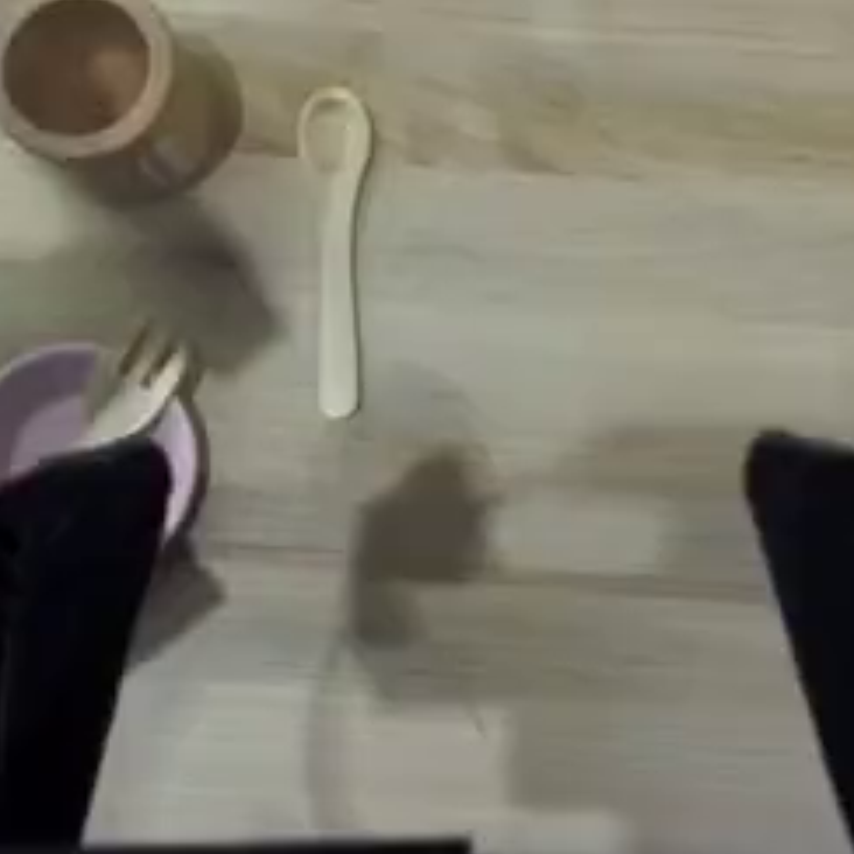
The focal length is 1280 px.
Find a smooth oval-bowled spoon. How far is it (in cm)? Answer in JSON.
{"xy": [334, 117], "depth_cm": 43.1}
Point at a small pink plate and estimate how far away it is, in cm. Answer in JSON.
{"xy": [29, 411], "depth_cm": 42.2}
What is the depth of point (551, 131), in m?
0.430
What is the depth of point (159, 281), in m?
0.431
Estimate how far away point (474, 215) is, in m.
0.428
